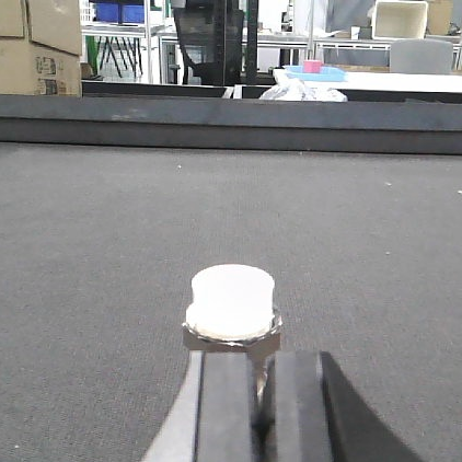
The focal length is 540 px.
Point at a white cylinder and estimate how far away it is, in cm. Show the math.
Position in the image: (230, 309)
Edges: (193, 301), (272, 304)
Span in the image = √((272 - 193)² + (304 - 301)²) = 79 px
True span ≈ 3.7 cm
Distance = focal length · true span / span in the image = 540 · 3.7 / 79 = 25.3 cm
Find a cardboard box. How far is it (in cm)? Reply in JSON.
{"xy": [18, 46], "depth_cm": 88.1}
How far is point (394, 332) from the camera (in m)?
0.413
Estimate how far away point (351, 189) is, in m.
0.736
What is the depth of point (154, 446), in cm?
8.6
